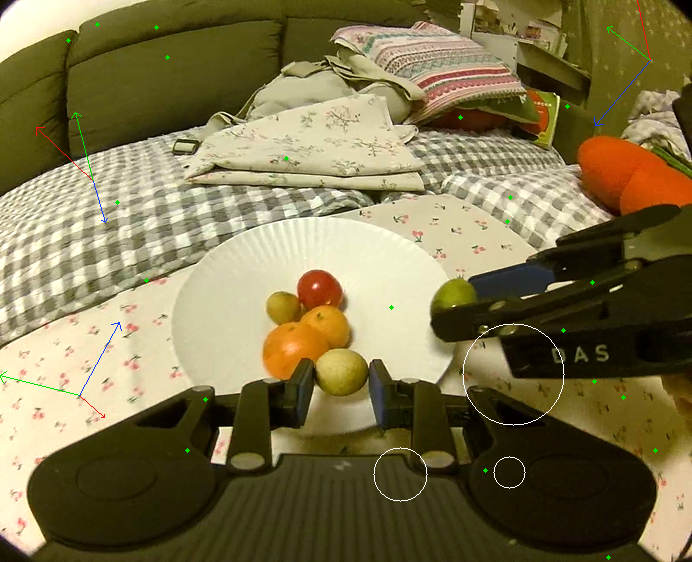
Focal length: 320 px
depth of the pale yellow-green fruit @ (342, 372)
About 14.4 cm
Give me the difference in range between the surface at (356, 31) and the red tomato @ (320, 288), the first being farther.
About 27.5 cm
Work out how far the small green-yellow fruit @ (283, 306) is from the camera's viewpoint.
About 24.0 cm
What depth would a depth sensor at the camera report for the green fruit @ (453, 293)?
About 16.4 cm
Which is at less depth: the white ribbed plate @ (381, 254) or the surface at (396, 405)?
The surface at (396, 405)
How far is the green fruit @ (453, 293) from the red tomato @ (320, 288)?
About 10.9 cm
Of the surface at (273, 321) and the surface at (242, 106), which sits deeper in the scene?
The surface at (242, 106)
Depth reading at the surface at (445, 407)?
About 8.7 cm
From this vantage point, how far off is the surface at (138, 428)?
About 6.3 cm
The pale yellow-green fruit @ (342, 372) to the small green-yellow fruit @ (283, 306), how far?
About 10.9 cm
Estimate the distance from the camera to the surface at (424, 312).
About 23.4 cm
